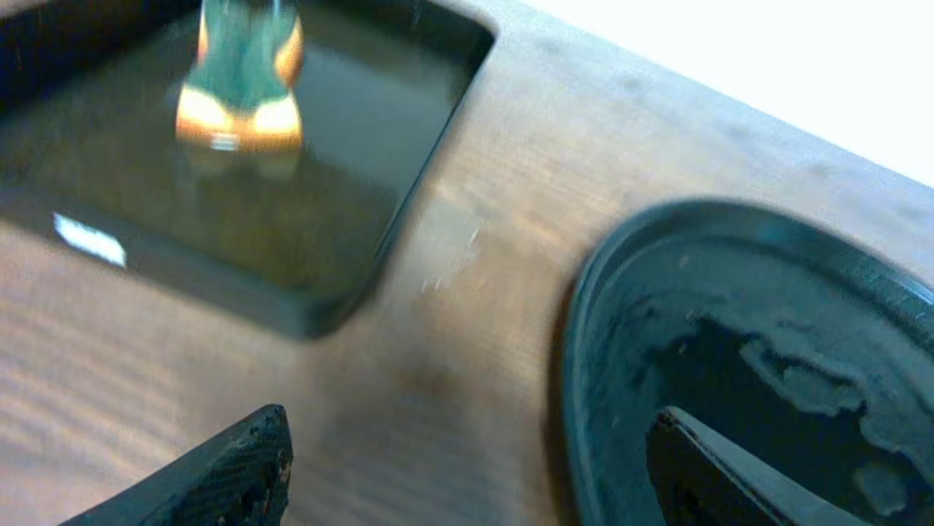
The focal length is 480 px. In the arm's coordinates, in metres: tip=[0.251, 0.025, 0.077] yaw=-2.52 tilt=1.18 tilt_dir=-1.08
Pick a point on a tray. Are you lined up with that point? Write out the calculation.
Tray: pixel (260, 233)
Where the gripper would land if lowered vertically: (387, 522)
Error right in the image: about -0.071 m
Error up in the image: about 0.111 m
Image right, in the arm's axes = (cos(yaw), sin(yaw)) = (cos(-2.52), sin(-2.52)) = (-0.813, -0.582)
Image up, in the arm's axes = (-sin(yaw), cos(yaw)) = (0.582, -0.813)
Move = error right * image right + error up * image up = -0.071 * (-0.813, -0.582) + 0.111 * (0.582, -0.813) = (0.122, -0.049) m
Goal = tip + move = (0.251, 0.025) + (0.122, -0.049) = (0.373, -0.024) m
Distance to move = sqrt(0.122^2 + (-0.049)^2) = 0.131 m
Lined up (within 0.02 m)? 0.131 >= 0.02, so no
